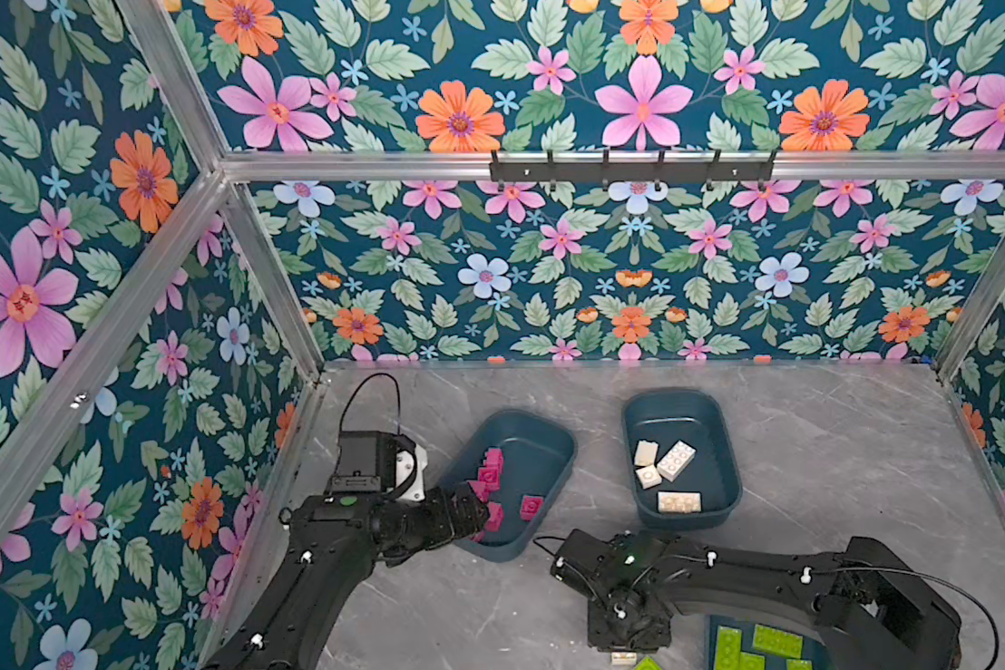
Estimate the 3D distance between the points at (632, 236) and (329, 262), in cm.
49.6
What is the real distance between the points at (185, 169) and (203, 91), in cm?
10.5
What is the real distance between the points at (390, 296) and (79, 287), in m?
0.475
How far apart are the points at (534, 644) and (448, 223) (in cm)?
64.4
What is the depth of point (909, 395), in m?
1.182
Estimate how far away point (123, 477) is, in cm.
79.6
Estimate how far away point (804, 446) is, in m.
1.107
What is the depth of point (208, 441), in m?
0.967
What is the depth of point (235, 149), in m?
0.937
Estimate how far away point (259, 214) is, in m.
1.021
